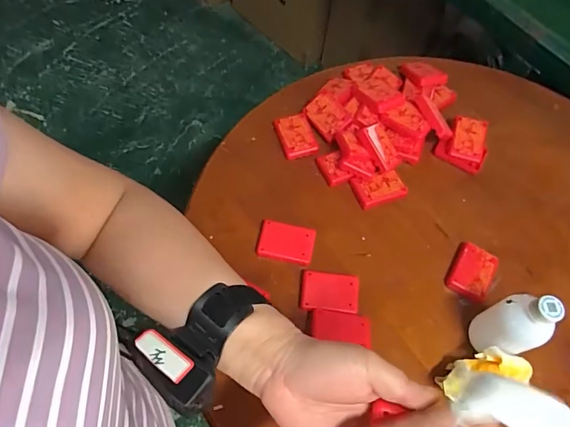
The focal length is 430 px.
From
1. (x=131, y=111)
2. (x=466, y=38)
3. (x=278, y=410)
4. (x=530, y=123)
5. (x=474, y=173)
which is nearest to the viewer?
(x=278, y=410)

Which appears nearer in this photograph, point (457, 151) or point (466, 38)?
point (457, 151)

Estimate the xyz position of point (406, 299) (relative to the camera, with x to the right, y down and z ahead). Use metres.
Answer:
(0.175, 0.126, 0.614)

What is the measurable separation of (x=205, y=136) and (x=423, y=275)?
4.007 ft

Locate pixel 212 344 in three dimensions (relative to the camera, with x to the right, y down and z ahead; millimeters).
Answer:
(-51, 93, 300)

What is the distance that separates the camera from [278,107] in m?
0.79

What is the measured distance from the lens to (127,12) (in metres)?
2.05

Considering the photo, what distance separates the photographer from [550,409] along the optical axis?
245mm

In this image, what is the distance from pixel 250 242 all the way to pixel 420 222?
0.27 meters

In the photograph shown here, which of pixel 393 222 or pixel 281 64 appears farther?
pixel 281 64

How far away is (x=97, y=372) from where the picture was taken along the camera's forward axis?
218 mm

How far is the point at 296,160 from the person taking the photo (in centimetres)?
71.7

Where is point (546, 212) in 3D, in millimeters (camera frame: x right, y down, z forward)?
(431, 0, 711)

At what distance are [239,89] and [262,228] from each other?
129.8 cm

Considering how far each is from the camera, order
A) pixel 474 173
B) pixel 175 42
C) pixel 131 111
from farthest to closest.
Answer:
pixel 175 42, pixel 131 111, pixel 474 173

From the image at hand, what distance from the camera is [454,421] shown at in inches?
9.85

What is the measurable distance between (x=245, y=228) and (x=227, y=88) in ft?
4.30

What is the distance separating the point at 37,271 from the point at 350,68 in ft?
2.41

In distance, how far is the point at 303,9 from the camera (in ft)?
5.94

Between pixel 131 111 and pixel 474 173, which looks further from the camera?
pixel 131 111

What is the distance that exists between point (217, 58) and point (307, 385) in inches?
71.52

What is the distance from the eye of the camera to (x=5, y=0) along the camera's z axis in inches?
75.34

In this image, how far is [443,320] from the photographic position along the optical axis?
23.70 inches
